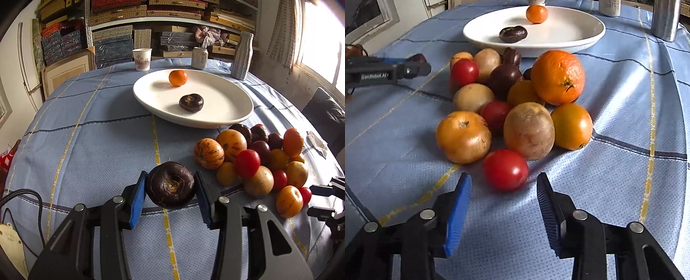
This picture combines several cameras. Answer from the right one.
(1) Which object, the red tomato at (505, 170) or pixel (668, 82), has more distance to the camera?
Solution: Pixel (668, 82).
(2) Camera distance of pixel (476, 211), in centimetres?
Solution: Around 13.1 cm.
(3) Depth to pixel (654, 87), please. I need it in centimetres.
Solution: Around 20.8 cm.
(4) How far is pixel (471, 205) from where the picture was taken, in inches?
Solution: Around 5.3 in.
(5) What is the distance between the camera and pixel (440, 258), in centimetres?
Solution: Around 10.6 cm.
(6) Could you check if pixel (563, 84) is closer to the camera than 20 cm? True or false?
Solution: True.
